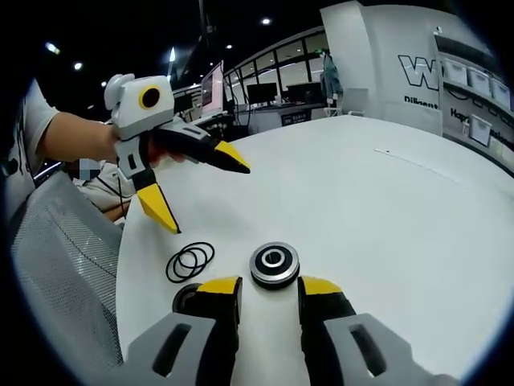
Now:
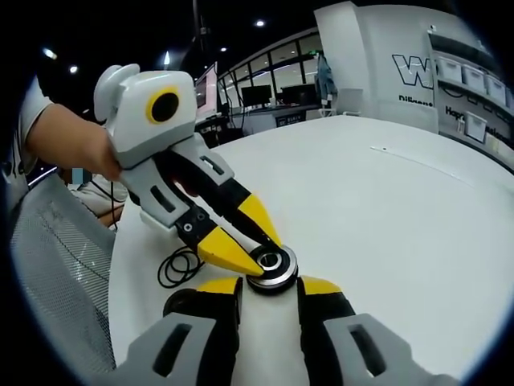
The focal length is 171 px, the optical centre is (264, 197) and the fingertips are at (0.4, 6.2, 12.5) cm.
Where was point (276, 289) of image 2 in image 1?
[279, 285]
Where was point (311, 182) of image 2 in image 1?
[314, 183]
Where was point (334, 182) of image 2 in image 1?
[337, 184]
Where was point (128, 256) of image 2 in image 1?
[136, 251]
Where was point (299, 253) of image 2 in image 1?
[301, 252]
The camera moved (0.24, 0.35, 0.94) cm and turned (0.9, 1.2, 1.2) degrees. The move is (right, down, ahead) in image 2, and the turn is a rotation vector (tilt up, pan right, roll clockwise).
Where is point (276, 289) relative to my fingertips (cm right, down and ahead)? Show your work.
In image 1: (279, 285)
Lens distortion: too large to triangulate
Depth ~ 11.4 cm
Right of the camera ~ 0.9 cm
Down from the camera ~ 6.9 cm
From the fingertips = (right, down, depth) - fingertips = (0.9, 6.9, 11.4) - (0.4, 6.2, 12.5) = (0.5, 0.7, -1.1) cm
Would the fingertips close on that exact spot? yes
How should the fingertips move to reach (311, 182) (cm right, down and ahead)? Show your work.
In image 1: (314, 183)
Lens distortion: small
Without the rotation = (314, 183) rotated by (-0.9, -1.2, -1.2) degrees = (310, 185)
Parallax in y = 185 - 182 = 3 px, too small to triangulate
Depth ~ 25.5 cm
Right of the camera ~ 7.2 cm
Down from the camera ~ -2.4 cm
From the fingertips = (right, down, depth) - fingertips = (7.2, -2.4, 25.5) - (0.4, 6.2, 12.5) = (6.8, -8.6, 13.0) cm
Would the fingertips close on that exact spot? no
